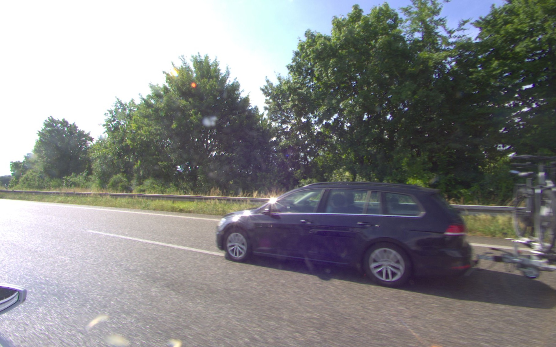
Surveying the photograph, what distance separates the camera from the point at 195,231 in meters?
8.48

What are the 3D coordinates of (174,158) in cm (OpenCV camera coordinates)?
(-765, -147, 2094)

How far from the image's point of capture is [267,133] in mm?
19079

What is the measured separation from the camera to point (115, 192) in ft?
61.8

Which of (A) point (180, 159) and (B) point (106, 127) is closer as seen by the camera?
(A) point (180, 159)

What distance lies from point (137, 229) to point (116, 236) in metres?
0.99

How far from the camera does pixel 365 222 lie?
409cm

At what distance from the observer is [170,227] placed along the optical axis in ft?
30.0

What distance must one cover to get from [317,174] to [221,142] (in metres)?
7.39

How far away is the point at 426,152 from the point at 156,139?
1910 cm

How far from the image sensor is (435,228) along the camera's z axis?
3.74 meters

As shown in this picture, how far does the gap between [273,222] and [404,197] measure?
2.07 meters

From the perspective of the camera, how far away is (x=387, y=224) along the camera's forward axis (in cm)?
396

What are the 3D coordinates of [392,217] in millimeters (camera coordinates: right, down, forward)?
(1962, 645, 4887)

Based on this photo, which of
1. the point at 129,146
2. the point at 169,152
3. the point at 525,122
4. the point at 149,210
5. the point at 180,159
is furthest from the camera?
the point at 129,146

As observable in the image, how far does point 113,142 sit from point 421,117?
88.9 feet

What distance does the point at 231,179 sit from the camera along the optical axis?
695 inches

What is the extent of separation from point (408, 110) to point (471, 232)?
9.55 meters

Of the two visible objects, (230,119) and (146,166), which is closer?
(230,119)

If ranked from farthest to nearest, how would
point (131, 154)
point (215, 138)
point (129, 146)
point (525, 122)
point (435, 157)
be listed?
point (131, 154) → point (129, 146) → point (215, 138) → point (435, 157) → point (525, 122)

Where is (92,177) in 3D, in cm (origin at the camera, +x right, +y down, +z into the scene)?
(-1930, -13, 2954)

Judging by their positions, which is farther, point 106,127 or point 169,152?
point 106,127

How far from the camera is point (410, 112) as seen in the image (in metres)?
11.8
